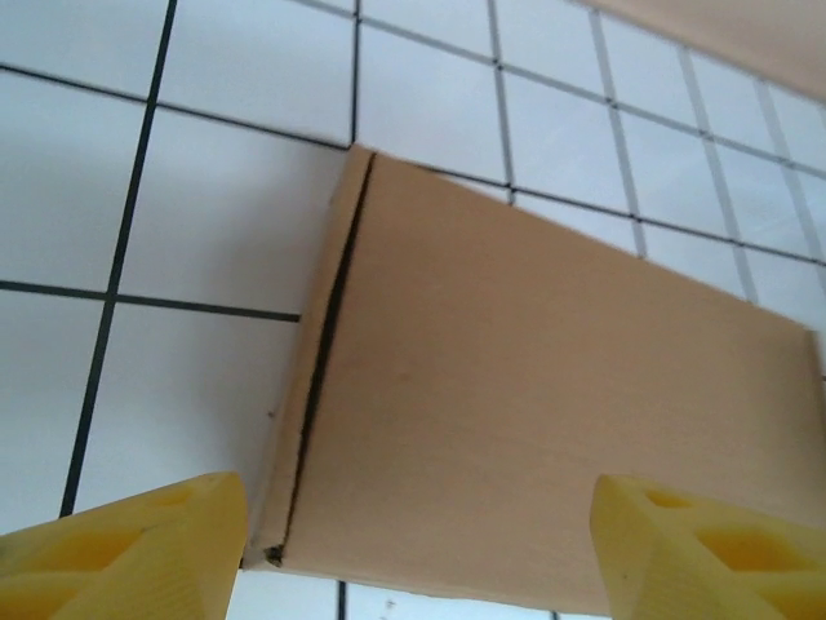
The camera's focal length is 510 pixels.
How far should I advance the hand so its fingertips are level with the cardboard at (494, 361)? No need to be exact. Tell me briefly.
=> Approx. 11 cm.
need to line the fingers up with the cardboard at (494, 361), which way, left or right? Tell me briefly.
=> right
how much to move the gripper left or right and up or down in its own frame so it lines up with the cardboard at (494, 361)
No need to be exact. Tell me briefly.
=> Move 3 cm right and 4 cm down.
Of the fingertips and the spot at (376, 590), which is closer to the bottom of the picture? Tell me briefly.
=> The spot at (376, 590) is nearer the bottom of the picture than the fingertips.
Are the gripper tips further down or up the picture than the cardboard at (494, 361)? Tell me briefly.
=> The gripper tips are further down in the picture.
